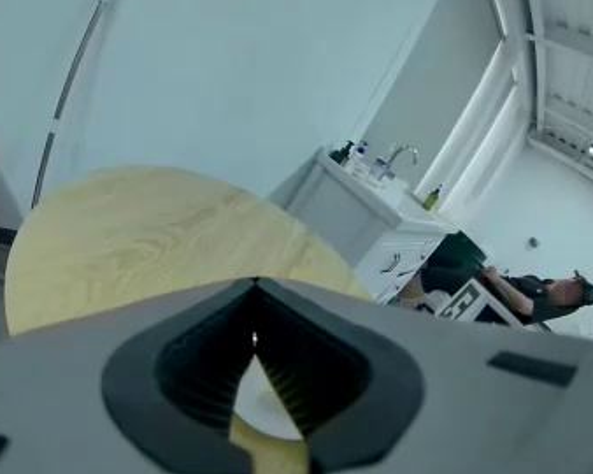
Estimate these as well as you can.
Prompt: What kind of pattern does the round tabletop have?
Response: wood grain

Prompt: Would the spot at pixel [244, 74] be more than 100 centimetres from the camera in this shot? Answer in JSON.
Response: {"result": false}

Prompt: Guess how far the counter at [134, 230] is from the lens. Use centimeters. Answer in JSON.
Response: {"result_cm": 34.5}

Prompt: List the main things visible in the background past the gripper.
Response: round table, sink cabinet with faucet, bottles, person, white walls

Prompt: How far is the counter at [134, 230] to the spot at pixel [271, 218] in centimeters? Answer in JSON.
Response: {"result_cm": 32.0}

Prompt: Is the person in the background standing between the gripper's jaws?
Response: no

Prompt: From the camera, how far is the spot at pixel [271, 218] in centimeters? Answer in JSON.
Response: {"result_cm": 61.0}

